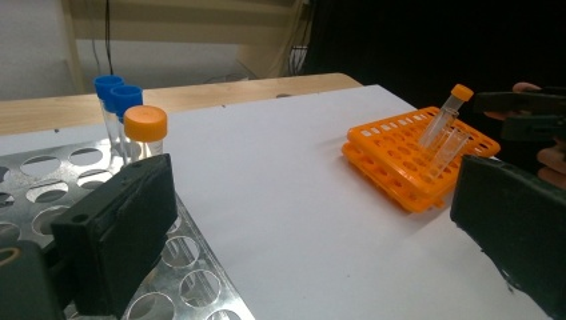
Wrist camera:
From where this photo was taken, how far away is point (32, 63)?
161.6 cm

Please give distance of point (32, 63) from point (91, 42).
63.3 cm

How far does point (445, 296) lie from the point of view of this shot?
26.3 cm

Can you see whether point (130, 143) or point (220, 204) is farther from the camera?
point (220, 204)

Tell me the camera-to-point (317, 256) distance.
26.2 cm

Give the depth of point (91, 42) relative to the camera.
129.3 cm

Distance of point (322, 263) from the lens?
25.9 cm

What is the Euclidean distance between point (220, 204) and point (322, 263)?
10.9 cm

